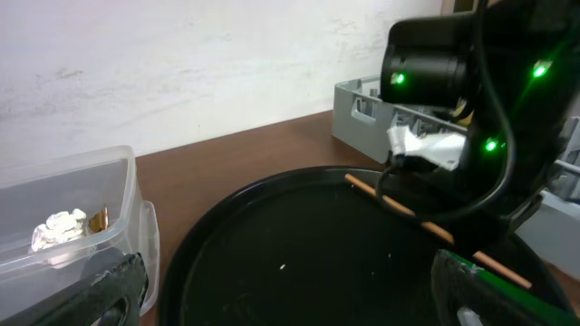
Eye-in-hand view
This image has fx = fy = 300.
[request] What lateral offset separates the round tray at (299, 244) from the gripper's fingertips? [m] No need to be exact.
[reply] 0.01 m to the right
[request] How far off are the gripper fingertips from the tissue? [m] No need to be exact.
[reply] 0.35 m
[request] The chopstick, relative to the gripper: left side or right side?
[reply] right
[request] Let me know the depth of the round tray. [m] No need to be exact.
[reply] 0.34 m
